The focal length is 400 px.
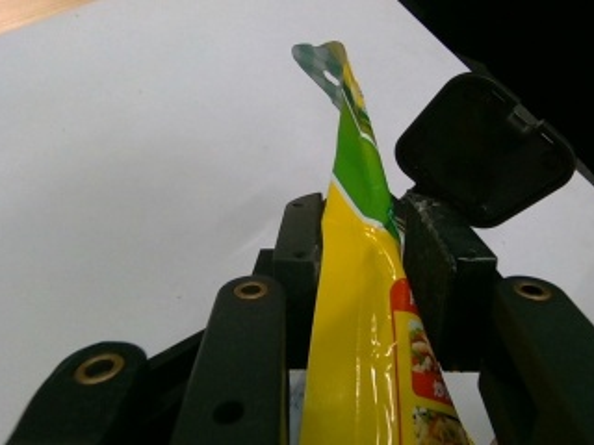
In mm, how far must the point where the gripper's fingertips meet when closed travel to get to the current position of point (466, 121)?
114

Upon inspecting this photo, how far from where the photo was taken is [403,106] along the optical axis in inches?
14.80

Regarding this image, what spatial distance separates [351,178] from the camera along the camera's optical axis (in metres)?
0.111

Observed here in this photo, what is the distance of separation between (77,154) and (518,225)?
362 millimetres

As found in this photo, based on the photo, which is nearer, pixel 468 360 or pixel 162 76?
pixel 468 360

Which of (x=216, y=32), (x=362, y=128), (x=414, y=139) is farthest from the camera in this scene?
(x=216, y=32)

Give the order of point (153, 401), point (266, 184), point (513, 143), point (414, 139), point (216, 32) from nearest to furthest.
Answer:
point (153, 401) → point (513, 143) → point (414, 139) → point (266, 184) → point (216, 32)

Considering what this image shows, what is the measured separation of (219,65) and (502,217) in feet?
0.824

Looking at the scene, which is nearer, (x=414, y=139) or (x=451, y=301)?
(x=451, y=301)

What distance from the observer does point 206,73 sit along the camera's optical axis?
333mm

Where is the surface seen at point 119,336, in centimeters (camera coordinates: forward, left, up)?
(24.4, 10.4, -6.7)

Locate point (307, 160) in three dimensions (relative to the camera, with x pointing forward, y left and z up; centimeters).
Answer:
(32.5, -0.9, 5.0)

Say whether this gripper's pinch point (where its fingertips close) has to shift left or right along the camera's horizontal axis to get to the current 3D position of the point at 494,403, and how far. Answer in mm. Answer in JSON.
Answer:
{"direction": "right", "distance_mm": 19}

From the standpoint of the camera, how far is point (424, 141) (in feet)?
0.687

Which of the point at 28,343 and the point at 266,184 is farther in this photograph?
the point at 266,184

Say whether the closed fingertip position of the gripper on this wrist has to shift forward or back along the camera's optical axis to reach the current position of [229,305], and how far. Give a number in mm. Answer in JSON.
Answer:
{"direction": "back", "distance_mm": 39}

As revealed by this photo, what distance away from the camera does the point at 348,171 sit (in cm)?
11.4

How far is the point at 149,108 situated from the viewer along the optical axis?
307 mm

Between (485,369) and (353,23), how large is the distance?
0.398 metres

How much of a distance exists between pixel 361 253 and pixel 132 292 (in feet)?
0.669

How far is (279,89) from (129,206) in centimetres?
15.7

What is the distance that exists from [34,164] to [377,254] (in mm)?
262

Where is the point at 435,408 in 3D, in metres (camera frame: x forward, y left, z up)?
(0.068, -0.024, -0.032)

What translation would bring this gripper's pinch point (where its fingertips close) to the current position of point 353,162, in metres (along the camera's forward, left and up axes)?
(0.005, 0.001, 0.019)

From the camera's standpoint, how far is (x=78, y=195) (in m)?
0.270

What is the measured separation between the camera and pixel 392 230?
0.099 metres

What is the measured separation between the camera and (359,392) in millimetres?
71
